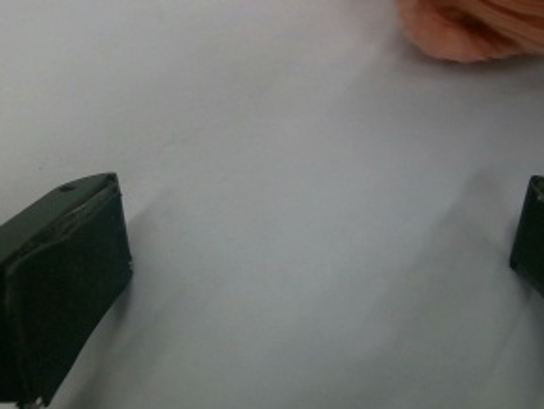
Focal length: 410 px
Query: depth of pixel (384,119)
Report lengths in m.
Result: approximately 0.113m
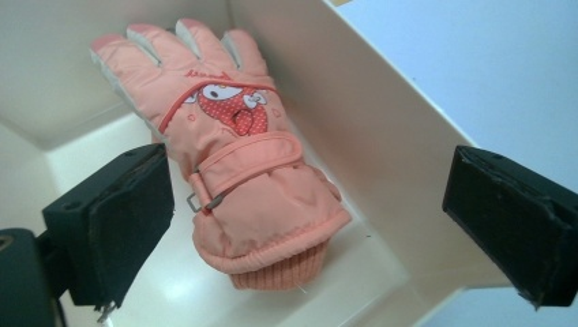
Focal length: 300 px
Query: depth of the pink glove seen at (239,169)
Report lengths in m.
Result: approximately 0.159m
